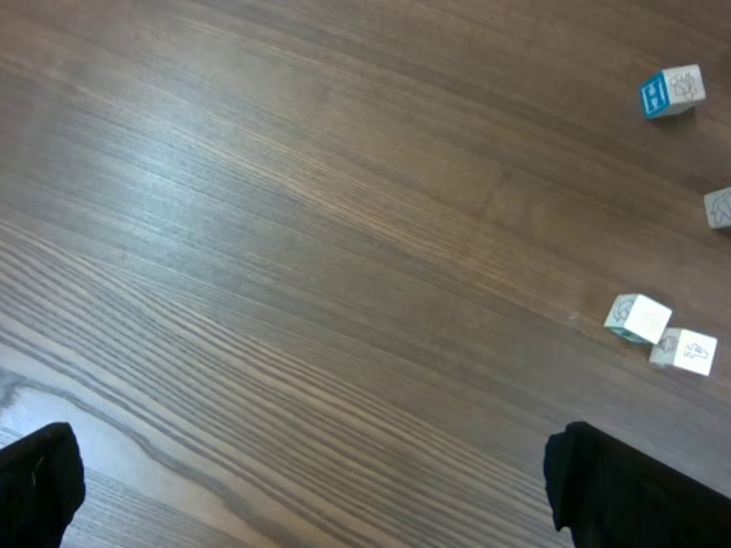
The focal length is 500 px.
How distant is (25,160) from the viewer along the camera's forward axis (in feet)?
1.295

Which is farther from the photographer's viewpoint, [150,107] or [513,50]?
[513,50]

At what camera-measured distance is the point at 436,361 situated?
415 millimetres

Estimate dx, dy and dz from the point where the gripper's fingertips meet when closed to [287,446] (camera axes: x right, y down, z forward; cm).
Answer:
(-5.5, 10.6, 30.1)

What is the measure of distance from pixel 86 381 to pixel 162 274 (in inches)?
4.20

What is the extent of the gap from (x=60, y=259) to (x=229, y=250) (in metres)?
0.142

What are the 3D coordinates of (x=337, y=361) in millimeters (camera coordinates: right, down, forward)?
(-24, 72, 407)

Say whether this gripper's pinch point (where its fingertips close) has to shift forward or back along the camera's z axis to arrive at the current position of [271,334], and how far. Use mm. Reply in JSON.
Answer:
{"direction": "forward", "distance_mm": 308}

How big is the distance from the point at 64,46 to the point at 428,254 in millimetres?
364

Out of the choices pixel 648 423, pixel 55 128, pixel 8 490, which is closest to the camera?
pixel 8 490

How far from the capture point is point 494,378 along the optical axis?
41.9 centimetres

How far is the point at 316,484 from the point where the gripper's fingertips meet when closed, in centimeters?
33.2

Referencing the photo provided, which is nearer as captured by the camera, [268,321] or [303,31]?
[268,321]

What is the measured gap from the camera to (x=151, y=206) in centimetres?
40.2

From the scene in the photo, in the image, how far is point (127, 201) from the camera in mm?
400

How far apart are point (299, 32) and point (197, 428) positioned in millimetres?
349

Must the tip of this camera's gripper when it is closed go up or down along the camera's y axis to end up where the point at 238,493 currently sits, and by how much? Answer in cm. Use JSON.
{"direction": "down", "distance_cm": 14.3}

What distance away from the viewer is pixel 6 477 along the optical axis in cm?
7.0

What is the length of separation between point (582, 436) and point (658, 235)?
0.414 m

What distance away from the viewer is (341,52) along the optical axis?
43.2 cm

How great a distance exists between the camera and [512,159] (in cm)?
43.8

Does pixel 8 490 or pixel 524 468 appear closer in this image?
pixel 8 490

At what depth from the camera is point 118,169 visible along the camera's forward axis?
1.319ft

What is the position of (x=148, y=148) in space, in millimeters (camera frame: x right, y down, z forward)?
(-185, -107, 406)

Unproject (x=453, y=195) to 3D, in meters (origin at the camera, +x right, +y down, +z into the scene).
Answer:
(0.073, -0.067, 0.430)

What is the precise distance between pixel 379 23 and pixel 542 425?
1.217 ft

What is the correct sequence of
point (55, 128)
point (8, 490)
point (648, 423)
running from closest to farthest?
point (8, 490)
point (55, 128)
point (648, 423)
